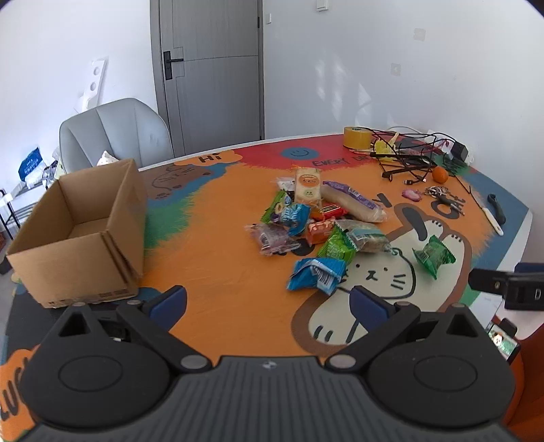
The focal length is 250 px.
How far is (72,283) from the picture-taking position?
8.43 inches

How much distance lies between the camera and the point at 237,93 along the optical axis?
184.8 cm

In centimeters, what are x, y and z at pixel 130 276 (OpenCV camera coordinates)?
(-15.2, 5.3, 24.7)

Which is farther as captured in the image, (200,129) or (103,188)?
(200,129)

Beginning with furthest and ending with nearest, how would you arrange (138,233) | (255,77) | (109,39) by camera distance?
(255,77), (109,39), (138,233)

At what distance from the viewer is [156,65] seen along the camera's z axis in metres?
1.439

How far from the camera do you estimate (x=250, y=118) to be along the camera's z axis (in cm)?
202.3

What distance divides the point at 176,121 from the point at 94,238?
1.859m

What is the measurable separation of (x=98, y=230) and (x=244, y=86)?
1881mm

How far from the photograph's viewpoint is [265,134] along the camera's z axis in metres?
2.126

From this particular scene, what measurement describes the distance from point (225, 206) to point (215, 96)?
173.1 centimetres

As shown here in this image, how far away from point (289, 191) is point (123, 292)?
0.277m

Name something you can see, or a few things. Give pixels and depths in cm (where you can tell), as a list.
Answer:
- blue packet (316, 274): 25.7 cm
- open cardboard box (82, 231)
- grey chair (116, 136): 82.6 cm

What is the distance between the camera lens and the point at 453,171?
0.574m

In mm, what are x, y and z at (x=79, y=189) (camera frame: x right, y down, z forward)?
(-319, -64, 335)

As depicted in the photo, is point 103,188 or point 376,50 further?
point 376,50

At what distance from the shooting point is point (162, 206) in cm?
41.9

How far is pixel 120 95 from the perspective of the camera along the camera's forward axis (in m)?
1.437
